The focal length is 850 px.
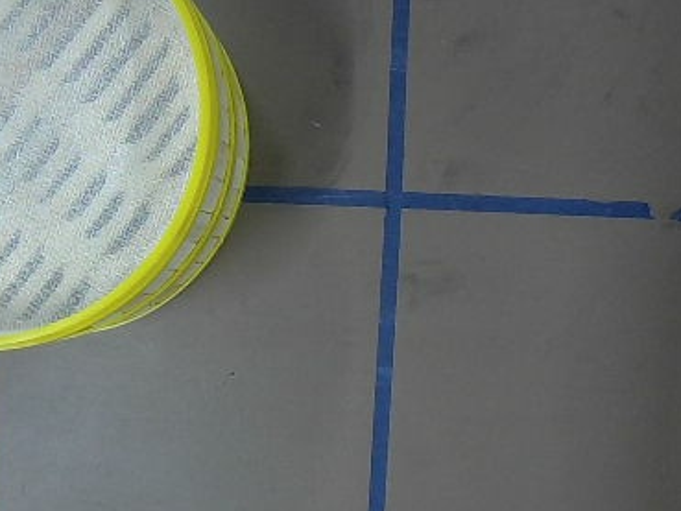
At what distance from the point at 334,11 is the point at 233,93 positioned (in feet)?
0.30

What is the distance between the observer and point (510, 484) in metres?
0.51

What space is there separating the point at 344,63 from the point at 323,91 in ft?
0.07

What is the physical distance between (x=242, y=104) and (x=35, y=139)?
0.12m

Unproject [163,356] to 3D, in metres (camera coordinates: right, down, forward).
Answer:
(-0.107, 0.061, 0.515)

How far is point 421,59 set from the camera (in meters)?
0.51

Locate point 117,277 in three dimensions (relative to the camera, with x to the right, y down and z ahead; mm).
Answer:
(-111, 11, 425)

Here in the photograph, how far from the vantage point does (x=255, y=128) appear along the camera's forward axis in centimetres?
50.9

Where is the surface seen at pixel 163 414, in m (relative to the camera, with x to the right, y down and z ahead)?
(-0.108, 0.097, 0.516)

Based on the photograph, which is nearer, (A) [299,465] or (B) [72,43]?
(B) [72,43]

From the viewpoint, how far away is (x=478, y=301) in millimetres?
509

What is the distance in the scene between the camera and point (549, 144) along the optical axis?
19.91 inches

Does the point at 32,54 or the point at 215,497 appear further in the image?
the point at 215,497

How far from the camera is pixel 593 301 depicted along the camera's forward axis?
508mm

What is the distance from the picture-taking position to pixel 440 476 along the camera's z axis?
513 mm

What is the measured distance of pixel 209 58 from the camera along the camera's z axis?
1.283 feet

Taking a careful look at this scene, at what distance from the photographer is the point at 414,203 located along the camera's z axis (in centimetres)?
50.9

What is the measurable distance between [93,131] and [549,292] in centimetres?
27.3

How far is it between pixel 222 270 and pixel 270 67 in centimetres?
12.4

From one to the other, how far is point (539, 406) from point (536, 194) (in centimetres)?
12.8
